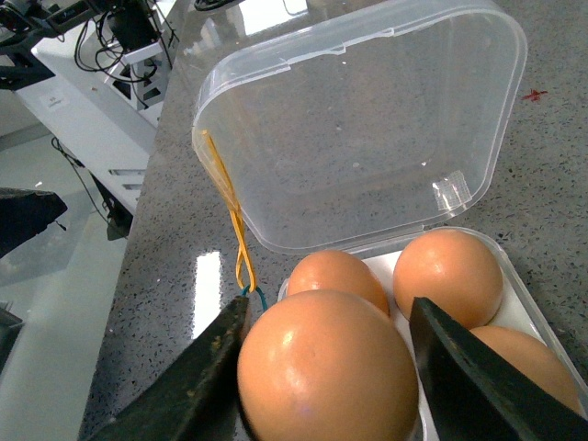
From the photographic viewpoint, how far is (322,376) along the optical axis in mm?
70

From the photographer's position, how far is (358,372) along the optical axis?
7.1 cm

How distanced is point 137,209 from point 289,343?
0.300 metres

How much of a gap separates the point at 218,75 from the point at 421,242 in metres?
0.099

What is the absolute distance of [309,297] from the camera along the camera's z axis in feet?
0.279

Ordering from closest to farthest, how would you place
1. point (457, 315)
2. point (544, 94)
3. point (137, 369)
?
point (457, 315) → point (137, 369) → point (544, 94)

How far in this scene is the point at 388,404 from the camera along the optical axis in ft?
0.231

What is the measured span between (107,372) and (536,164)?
301mm

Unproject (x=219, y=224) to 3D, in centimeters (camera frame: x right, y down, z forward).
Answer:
(-5.9, 0.0, 28.7)

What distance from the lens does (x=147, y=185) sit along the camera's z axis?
0.359 m

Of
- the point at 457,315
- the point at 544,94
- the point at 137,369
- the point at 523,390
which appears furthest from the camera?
the point at 544,94

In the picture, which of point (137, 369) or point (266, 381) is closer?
point (266, 381)

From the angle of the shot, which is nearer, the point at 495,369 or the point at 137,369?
the point at 495,369

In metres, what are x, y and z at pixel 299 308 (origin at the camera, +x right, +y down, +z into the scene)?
(0.001, 0.019, 0.082)

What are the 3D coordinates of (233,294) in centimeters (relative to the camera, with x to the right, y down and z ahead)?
(-3.9, 4.5, 23.5)

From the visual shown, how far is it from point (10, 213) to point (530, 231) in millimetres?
261

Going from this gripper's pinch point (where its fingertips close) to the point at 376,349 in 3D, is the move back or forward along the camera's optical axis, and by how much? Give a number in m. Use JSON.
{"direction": "back", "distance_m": 0.025}

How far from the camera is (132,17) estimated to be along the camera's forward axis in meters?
0.961

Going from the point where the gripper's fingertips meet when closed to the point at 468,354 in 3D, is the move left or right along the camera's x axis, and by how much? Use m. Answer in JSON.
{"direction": "right", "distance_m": 0.028}

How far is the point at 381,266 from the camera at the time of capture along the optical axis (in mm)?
172

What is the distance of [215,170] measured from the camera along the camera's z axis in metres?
0.132

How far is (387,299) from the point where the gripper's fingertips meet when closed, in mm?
66

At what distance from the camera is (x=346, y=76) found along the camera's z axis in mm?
125

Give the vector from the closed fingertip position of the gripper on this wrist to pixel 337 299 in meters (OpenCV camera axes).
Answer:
(0.002, -0.005, -0.016)

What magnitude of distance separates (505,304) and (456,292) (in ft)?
0.099

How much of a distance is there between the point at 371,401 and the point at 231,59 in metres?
0.100

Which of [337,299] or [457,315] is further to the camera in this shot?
[457,315]
